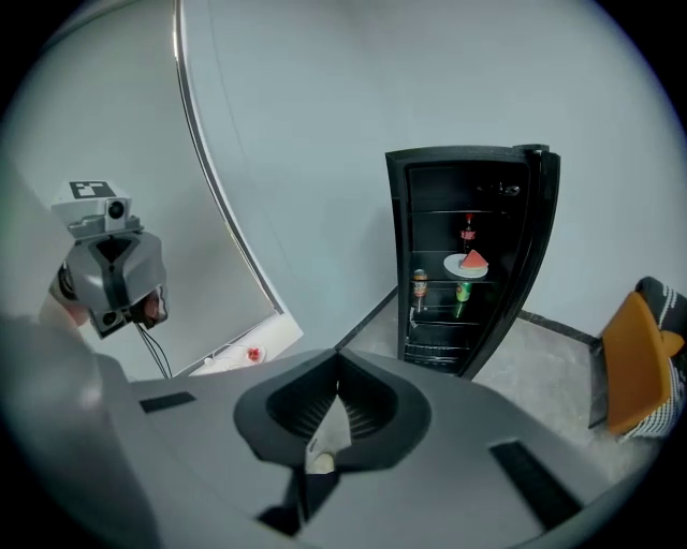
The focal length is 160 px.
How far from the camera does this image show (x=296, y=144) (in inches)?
19.96

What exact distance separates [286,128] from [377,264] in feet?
2.864

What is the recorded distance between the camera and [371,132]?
2.324 feet

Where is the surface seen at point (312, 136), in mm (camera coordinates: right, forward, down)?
(-121, 534, -550)

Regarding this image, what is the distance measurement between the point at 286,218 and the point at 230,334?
24.90 inches

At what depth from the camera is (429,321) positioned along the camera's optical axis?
73.1cm

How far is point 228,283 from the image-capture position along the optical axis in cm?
63.3

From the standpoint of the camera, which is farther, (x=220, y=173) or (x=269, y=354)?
(x=269, y=354)

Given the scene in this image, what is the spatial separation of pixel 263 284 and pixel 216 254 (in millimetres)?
257

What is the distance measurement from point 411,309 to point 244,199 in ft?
2.384

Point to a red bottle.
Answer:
(469, 231)

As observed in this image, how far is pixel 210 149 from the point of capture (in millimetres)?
343

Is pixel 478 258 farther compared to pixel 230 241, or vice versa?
pixel 230 241

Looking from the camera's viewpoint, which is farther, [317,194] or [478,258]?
[317,194]

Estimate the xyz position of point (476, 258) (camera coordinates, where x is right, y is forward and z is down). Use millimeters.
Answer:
(431, 439, -46)

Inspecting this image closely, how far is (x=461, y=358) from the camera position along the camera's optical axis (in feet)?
2.228

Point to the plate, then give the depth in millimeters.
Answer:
[454,264], 506 millimeters

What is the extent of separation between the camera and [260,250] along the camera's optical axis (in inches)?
21.56

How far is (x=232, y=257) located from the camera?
61.9 cm
